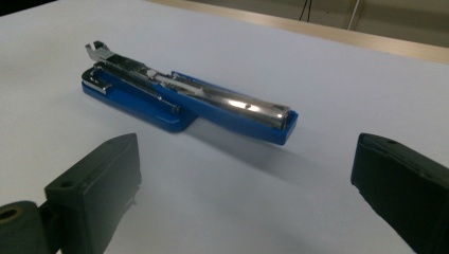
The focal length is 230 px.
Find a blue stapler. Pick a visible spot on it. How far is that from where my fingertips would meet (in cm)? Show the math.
Where the fingertips would meet: at (242, 140), depth ≈ 11.2 cm
Blue stapler: at (167, 98), depth ≈ 18.7 cm
Ahead = object depth − fingertip depth = 18.7 − 11.2 = 7.5 cm
Right of the fingertips ≈ -5.5 cm
Down from the fingertips ≈ -2.9 cm
Total distance = √(ahead² + right² + down²) = √(7.5² + (-5.5)² + (-2.9)²) = 9.7 cm
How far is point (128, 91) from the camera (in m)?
0.211
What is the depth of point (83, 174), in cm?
6.1
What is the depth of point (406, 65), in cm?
25.5
